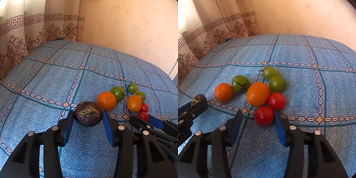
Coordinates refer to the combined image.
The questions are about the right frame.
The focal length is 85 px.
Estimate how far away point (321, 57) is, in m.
0.173
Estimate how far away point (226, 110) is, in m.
0.151
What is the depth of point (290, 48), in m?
0.226
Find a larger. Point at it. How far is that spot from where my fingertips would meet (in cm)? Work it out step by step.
Where the fingertips would meet: at (257, 114), depth ~ 12.9 cm
Larger: at (258, 94), depth ~ 12.5 cm
Forward = object depth - fingertip depth = 12.5 - 12.9 = -0.4 cm
Right of the fingertips ~ 0.0 cm
Down from the fingertips ~ -3.1 cm
Total distance = sqrt(forward**2 + right**2 + down**2) = sqrt((-0.4)**2 + 0.0**2 + (-3.1)**2) = 3.1 cm
